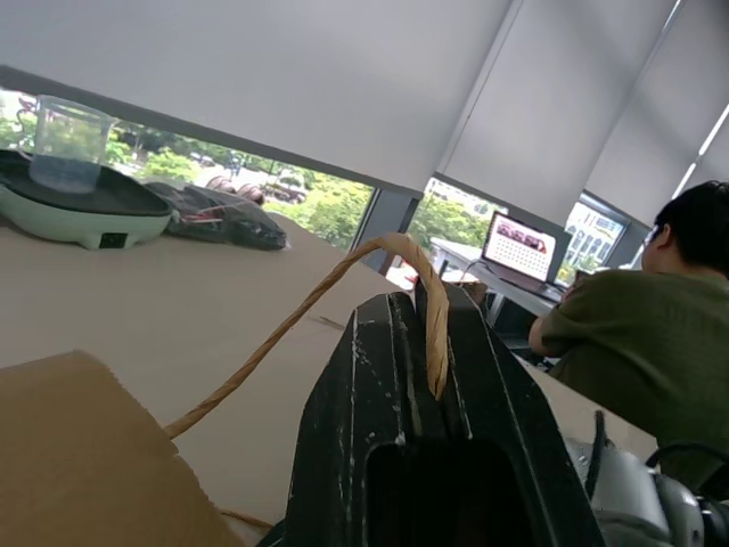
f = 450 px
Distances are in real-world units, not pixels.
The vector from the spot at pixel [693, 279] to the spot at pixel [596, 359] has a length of 26.0 centimetres.
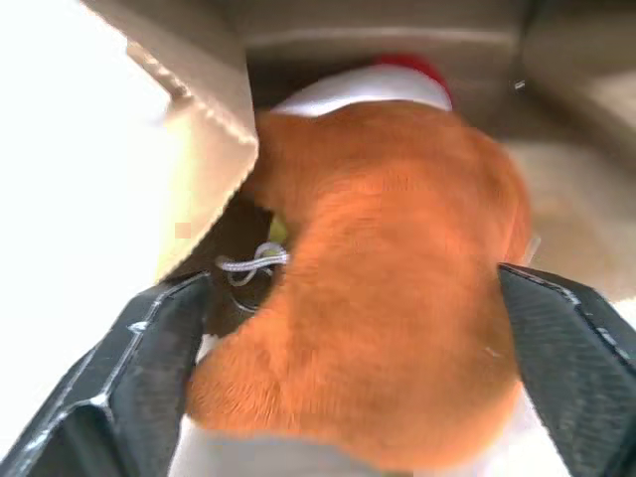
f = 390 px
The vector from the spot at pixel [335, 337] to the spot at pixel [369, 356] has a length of 0.8 centimetres.
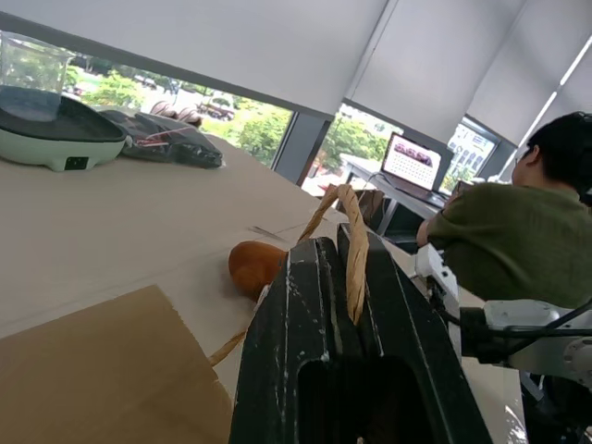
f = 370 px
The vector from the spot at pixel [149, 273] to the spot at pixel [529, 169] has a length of 100.7 centimetres.
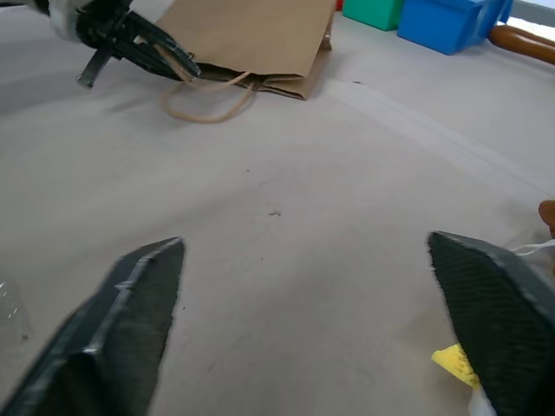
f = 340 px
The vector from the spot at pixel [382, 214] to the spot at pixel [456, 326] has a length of 15.5 centimetres.
